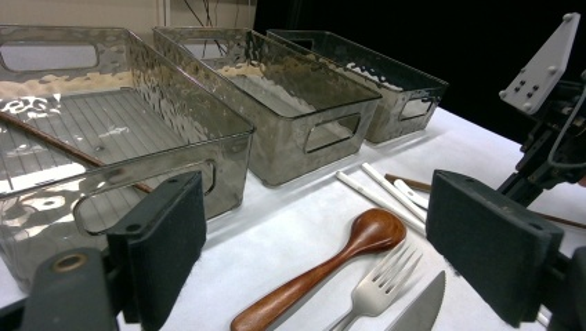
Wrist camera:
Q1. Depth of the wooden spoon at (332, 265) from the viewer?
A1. Roughly 22.0cm.

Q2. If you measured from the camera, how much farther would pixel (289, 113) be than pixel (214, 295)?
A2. Something like 23.8cm.

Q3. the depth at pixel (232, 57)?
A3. Depth: 48.7cm.

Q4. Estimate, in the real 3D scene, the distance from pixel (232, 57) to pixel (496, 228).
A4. 47.9cm

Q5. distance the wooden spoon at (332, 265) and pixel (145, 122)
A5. approx 25.3cm

